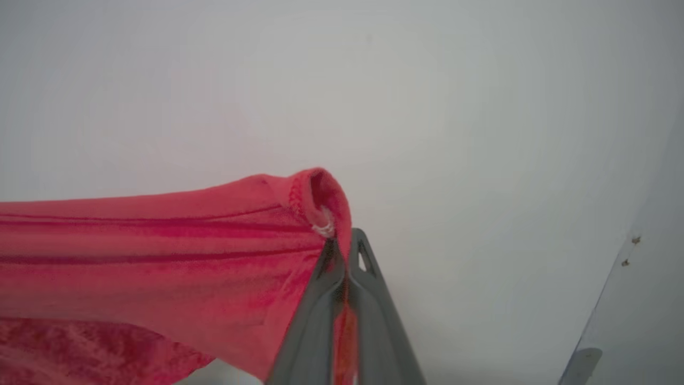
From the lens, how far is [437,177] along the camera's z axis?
0.24 m

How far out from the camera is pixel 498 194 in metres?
0.25

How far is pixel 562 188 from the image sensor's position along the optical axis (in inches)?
9.43

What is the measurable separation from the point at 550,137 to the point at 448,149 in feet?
0.29

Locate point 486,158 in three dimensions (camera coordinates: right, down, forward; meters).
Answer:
(0.129, -0.030, 0.233)

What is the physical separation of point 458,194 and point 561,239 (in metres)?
0.13

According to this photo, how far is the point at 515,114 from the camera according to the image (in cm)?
23.3

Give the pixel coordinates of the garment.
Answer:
[161, 251]

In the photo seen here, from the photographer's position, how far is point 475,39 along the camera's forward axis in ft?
0.89

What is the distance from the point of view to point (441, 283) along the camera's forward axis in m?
0.31

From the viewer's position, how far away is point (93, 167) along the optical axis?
1.160 feet

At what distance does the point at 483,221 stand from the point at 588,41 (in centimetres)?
21.3

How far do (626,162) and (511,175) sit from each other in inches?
4.23

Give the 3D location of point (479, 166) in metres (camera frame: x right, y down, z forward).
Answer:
(0.124, -0.023, 0.236)

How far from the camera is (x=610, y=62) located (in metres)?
0.25
